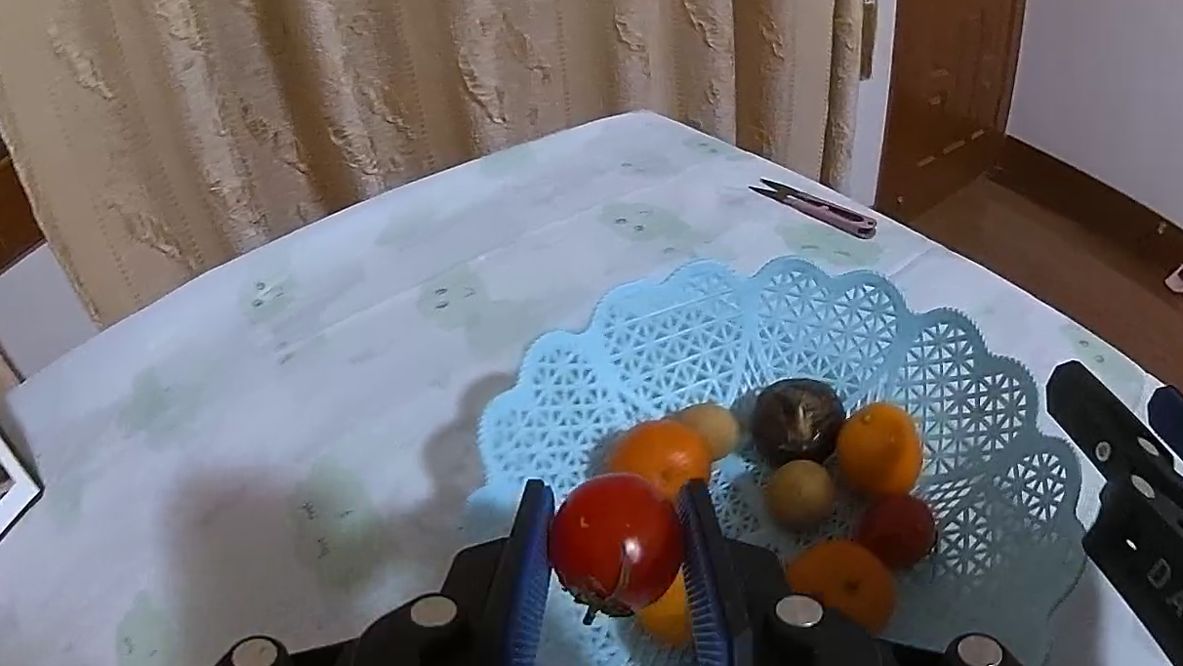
Suppose wrapping paper unrolled sideways across the frame reached the red fruit at x=613, y=547 first and the small yellow fruit at x=797, y=494 second. Which edge, left or right, did it start at?
Left.

If this image were rotated 180 degrees, on which side of the red fruit at x=613, y=547 would the small yellow fruit at x=797, y=494 be, left or right?
Left.

